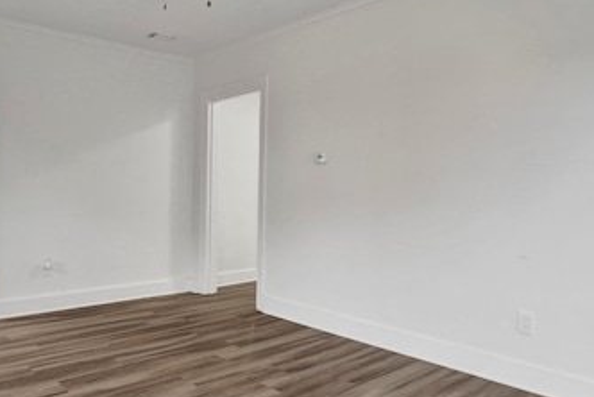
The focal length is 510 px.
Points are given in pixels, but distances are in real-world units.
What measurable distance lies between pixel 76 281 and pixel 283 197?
2123 mm

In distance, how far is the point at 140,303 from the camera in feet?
16.1

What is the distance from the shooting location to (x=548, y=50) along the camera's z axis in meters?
3.10

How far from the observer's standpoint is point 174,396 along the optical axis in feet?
9.25

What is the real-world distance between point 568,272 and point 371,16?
86.0 inches

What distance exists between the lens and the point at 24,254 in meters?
4.28

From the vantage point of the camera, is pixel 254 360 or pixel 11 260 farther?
pixel 11 260

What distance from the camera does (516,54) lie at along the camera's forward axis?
3217 mm

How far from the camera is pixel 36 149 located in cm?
434

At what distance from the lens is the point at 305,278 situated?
4416 mm

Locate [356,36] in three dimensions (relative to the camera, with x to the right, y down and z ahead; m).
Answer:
(0.44, -1.25, 3.99)

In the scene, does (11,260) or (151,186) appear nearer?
(11,260)

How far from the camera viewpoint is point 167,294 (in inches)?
209

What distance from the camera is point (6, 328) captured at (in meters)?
3.89

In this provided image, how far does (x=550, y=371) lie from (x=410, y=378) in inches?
30.2

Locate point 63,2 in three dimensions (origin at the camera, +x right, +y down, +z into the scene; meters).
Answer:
(-1.81, -1.52, 3.74)

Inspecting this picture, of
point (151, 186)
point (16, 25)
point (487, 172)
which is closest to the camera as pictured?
point (487, 172)

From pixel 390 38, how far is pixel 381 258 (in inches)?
63.2

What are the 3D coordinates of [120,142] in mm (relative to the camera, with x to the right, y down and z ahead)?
(-1792, -569, 4954)

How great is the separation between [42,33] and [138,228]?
206cm

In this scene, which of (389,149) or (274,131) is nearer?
(389,149)

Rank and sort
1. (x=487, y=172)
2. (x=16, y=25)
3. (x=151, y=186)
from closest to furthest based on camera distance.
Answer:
(x=487, y=172) → (x=16, y=25) → (x=151, y=186)

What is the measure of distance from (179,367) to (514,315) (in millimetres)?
2090
